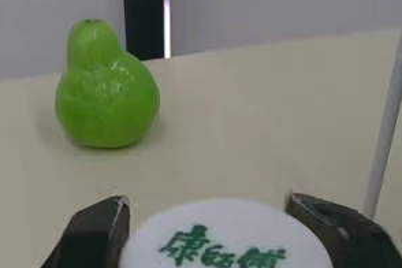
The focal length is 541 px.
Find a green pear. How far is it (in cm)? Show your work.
Pixel: (105, 88)
Edge pixels: (96, 148), (120, 44)
Span in the image = sqrt((120 - 96)^2 + (148 - 44)^2) = 107 px
True span: about 7.3 cm
Distance = focal length * true span / span in the image = 541 * 7.3 / 107 = 36.9 cm
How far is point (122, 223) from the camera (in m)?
0.091
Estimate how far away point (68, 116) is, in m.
0.373
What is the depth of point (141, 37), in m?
0.634
